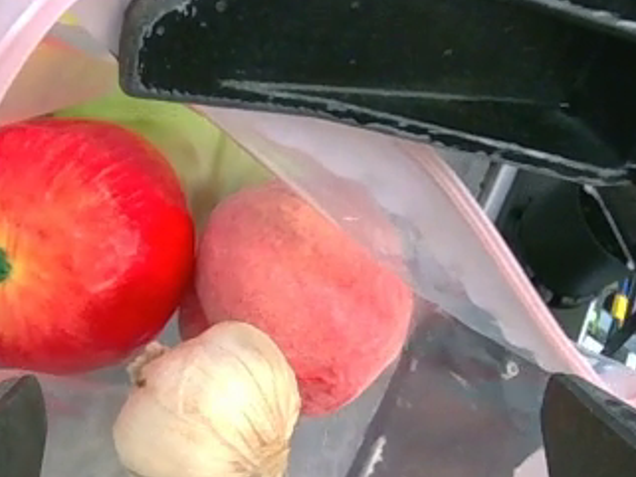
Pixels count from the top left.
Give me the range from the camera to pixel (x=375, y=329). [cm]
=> 24.4
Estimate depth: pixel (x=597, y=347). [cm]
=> 49.5
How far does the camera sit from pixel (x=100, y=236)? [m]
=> 0.230
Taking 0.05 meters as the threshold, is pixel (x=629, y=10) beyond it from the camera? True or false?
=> true
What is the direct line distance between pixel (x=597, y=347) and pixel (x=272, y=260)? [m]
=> 0.317
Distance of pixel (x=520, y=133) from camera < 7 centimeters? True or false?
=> false
